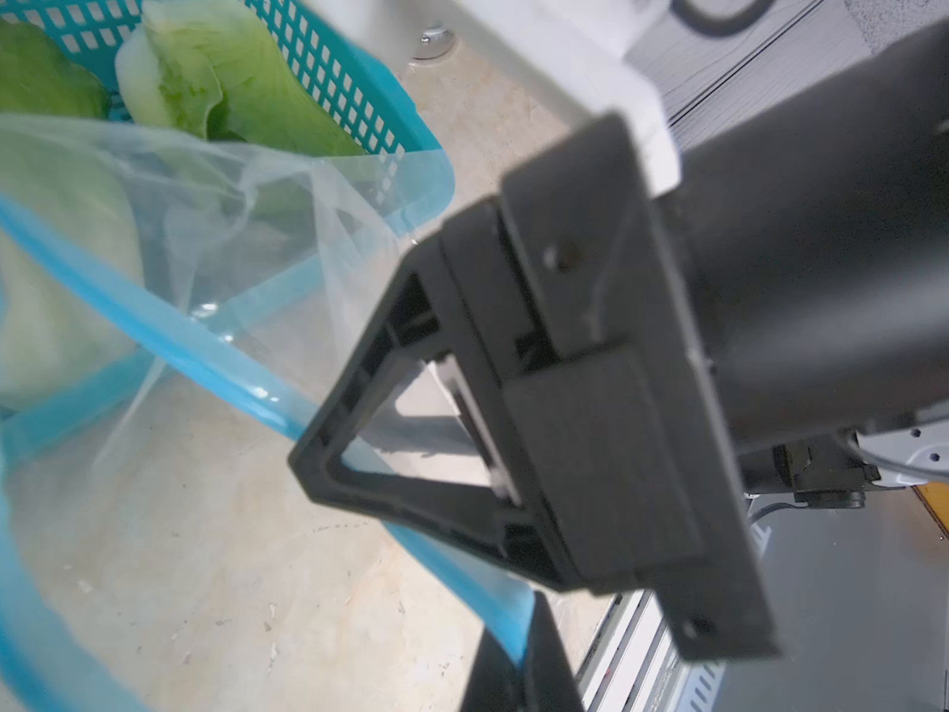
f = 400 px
How far away from the fingertips is the teal basket at pixel (357, 90) in m?
Roughly 0.281m.
